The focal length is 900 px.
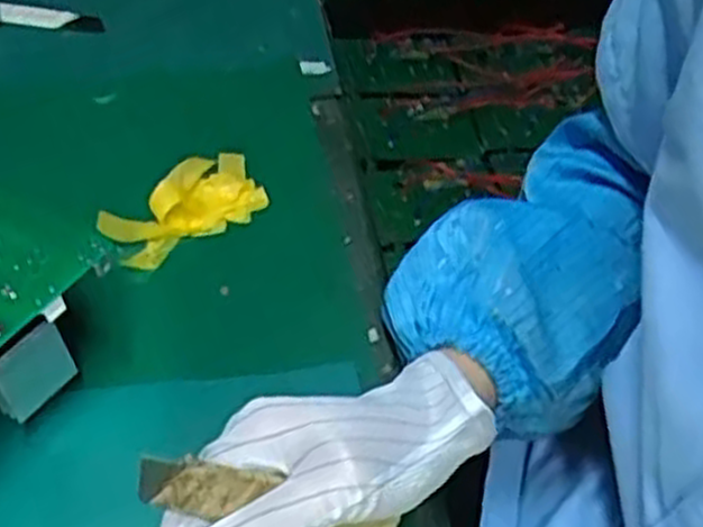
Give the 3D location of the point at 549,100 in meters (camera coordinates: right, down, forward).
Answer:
(0.237, -0.195, 1.082)

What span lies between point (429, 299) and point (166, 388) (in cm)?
13.1

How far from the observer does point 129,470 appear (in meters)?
0.405

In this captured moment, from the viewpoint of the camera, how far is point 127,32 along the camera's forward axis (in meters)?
0.641

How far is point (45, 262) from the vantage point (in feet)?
1.267

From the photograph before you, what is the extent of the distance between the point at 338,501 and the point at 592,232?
181mm

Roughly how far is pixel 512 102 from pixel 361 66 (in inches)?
7.67

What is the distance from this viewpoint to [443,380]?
0.366 metres

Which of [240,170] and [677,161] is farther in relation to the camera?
[240,170]

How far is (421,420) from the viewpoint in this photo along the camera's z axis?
0.349 metres

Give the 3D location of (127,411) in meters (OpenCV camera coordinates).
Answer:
(-0.104, 0.069, 0.415)

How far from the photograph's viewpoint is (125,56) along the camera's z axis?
62.1 cm

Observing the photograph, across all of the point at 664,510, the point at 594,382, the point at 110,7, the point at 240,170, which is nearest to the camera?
the point at 664,510

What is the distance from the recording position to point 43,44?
608 millimetres

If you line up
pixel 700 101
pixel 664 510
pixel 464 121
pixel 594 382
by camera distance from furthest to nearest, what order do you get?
1. pixel 464 121
2. pixel 594 382
3. pixel 664 510
4. pixel 700 101

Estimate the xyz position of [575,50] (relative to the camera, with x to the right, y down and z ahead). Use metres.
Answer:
(0.284, -0.271, 1.150)

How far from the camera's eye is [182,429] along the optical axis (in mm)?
419

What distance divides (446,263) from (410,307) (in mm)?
26

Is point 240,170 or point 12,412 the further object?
point 240,170

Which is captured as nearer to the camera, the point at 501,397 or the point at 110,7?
the point at 501,397

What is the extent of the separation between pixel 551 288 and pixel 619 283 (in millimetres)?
36

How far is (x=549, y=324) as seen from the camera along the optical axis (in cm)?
38.9

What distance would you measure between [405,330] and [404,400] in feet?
0.223
